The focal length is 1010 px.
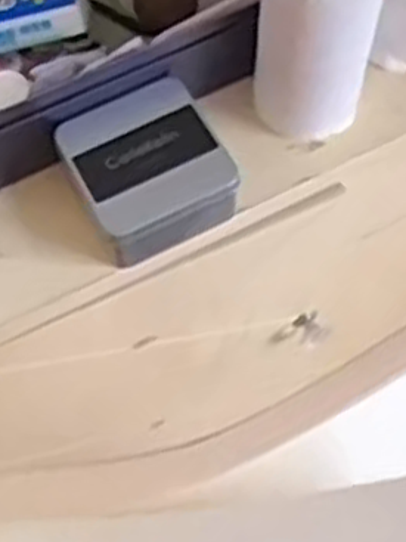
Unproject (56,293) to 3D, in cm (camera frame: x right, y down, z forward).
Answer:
(-8.7, 1.3, 59.9)

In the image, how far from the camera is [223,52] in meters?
0.609

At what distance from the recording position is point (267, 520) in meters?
0.211

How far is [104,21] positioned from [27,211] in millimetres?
150

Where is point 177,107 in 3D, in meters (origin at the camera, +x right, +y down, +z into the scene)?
(-0.015, -0.099, 0.605)

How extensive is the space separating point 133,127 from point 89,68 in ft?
0.163

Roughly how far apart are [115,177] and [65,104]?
0.058 metres

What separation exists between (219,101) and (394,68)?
0.118 meters

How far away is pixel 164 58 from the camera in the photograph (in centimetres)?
60.6

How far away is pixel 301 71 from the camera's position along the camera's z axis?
59.3cm

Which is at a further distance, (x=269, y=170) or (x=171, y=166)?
(x=269, y=170)

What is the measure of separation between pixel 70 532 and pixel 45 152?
0.420 m

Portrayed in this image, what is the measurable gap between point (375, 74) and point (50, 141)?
0.723 feet

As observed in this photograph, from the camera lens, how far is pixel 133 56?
23.60 inches

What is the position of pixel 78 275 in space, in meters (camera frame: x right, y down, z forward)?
(-0.074, 0.002, 0.601)

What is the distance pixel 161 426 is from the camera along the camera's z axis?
892mm

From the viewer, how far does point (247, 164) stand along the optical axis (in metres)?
0.643

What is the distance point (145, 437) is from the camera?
0.884 metres

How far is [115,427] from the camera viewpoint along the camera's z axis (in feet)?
2.876
